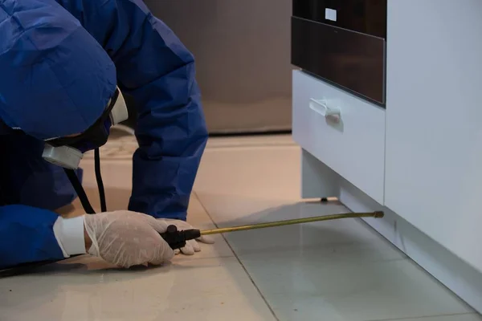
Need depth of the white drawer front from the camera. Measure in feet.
6.9 feet.
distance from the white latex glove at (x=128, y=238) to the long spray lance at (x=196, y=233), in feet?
0.5 feet.
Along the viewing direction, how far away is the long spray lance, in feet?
6.6 feet.
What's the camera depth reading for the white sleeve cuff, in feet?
6.3 feet.
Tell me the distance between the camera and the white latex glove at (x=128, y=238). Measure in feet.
6.3 feet.
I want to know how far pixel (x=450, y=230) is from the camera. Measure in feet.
5.7 feet.
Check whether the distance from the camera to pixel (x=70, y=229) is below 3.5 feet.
Nope.
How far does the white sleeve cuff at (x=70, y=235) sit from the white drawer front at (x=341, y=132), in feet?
1.8 feet.
